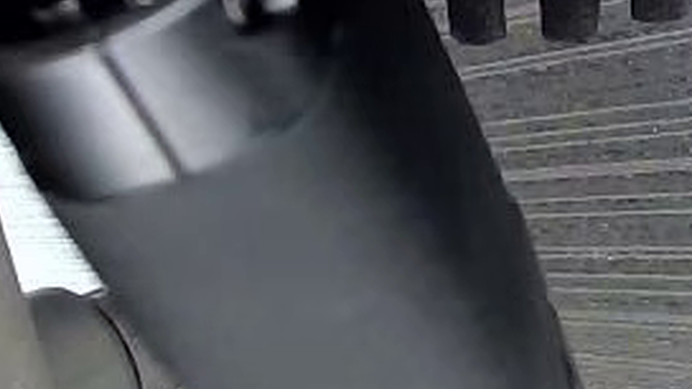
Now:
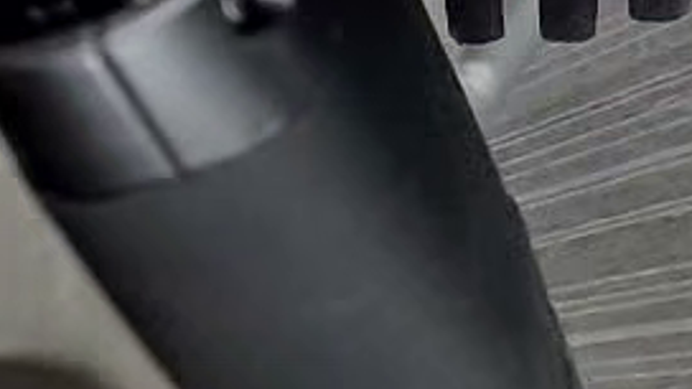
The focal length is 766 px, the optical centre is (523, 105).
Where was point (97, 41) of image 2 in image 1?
on the gripper
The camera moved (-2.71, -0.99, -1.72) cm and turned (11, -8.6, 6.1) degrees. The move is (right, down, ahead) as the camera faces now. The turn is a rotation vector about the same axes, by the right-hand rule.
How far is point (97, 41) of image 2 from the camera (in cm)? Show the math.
Match in image 1: it moves with the camera, so can't triangulate
Depth by eye ≈ 5.1 cm
